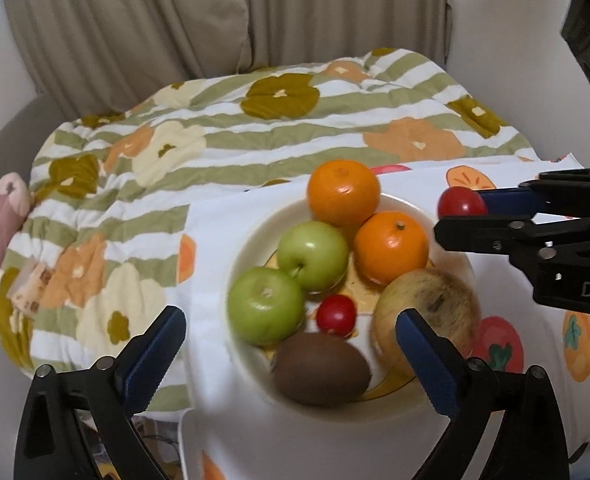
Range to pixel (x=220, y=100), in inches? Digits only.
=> 32.4
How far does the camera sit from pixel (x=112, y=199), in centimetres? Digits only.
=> 59.8
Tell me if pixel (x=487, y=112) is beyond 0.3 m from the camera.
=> Yes.
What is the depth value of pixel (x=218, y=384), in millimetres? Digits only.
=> 171
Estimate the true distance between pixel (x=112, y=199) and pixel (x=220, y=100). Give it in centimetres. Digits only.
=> 52.2
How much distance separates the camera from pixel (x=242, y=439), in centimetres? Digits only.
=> 14.5
